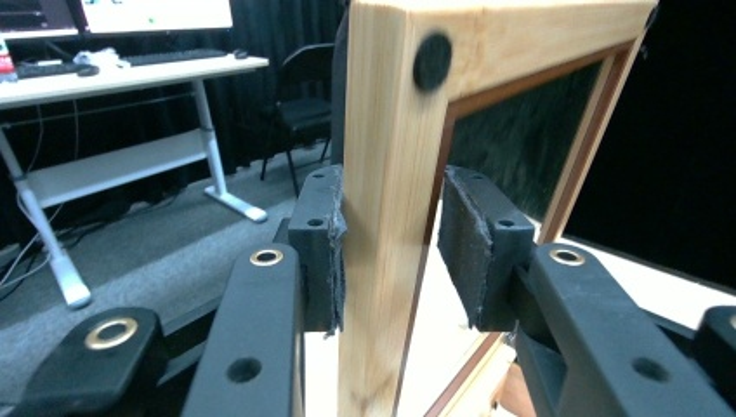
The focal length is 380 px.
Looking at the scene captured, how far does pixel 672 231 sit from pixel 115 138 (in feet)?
6.647

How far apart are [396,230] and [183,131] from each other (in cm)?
210.6

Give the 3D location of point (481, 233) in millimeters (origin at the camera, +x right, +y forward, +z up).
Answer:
(25, 81, -5)

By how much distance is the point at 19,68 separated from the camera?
124.8cm

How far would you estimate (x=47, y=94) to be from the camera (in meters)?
1.080

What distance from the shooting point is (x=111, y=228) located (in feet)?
5.892

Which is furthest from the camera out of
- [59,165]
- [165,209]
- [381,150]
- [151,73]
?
[165,209]

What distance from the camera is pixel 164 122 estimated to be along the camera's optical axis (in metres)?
1.840

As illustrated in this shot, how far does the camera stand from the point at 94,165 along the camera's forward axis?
1.587 meters

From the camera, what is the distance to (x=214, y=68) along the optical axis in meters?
1.427

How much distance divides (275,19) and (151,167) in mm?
1124

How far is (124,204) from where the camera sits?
1870mm

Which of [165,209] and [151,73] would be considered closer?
[151,73]

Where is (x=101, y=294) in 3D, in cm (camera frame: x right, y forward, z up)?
(-99.5, 139.5, -31.9)

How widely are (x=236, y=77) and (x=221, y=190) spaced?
0.667 m

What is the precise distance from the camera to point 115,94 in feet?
5.413

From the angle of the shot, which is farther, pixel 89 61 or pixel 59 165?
pixel 59 165

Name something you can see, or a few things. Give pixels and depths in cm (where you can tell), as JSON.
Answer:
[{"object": "lit monitor", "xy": [158, 13]}, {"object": "keyboard", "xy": [176, 58], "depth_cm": 154.1}, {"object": "dark chair", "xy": [304, 98]}]
